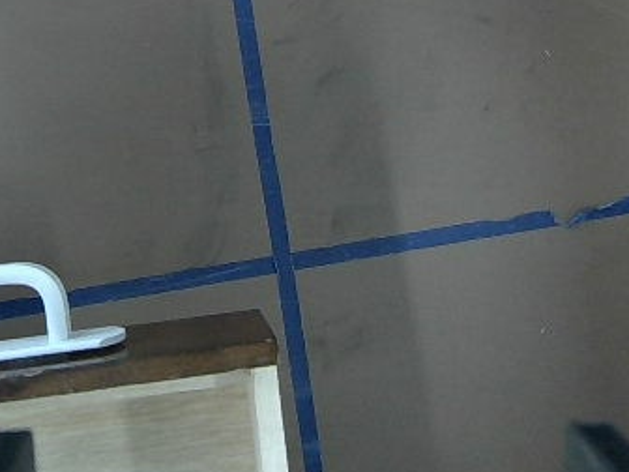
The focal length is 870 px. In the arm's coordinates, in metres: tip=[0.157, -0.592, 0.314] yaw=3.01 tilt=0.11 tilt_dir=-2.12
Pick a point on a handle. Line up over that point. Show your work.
Handle: at (34, 276)
Spot straight below the gripper: (226, 239)
Error right in the picture ≈ -0.078 m
Error up in the picture ≈ 0.006 m, after correcting for the viewing angle (in raw pixels, the point is below the landing spot)
Picture right, in the arm's axes = (cos(yaw), sin(yaw)) = (cos(3.01), sin(3.01)) = (-0.991, 0.131)
Picture up, in the arm's axes = (-sin(yaw), cos(yaw)) = (-0.131, -0.991)
Move = error right · picture right + error up · picture up = -0.078 · (-0.991, 0.131) + 0.006 · (-0.131, -0.991) = (0.077, -0.016) m
Goal = tip + move = (0.157, -0.592) + (0.077, -0.016) = (0.234, -0.608) m
Distance to move = √(0.077² + (-0.016)²) = 0.079 m
Already lined up (within 0.02 m)? 0.079 ≥ 0.02, so no
